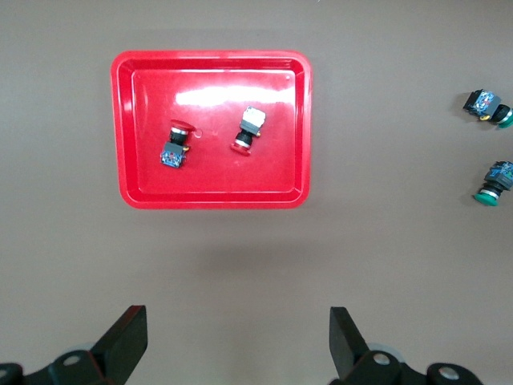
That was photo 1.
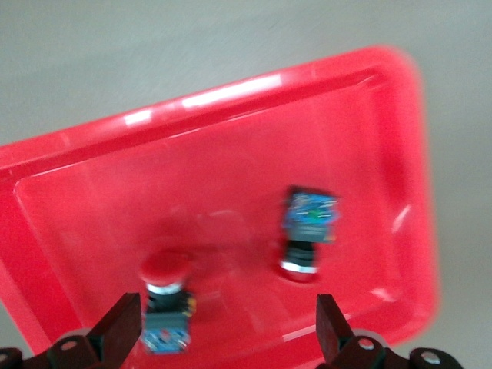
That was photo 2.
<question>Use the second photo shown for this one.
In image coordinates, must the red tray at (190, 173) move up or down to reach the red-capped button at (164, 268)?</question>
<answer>down</answer>
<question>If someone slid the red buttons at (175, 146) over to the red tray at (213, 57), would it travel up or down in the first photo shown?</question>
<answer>up</answer>
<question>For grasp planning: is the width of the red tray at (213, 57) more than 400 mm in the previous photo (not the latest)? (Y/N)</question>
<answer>N</answer>
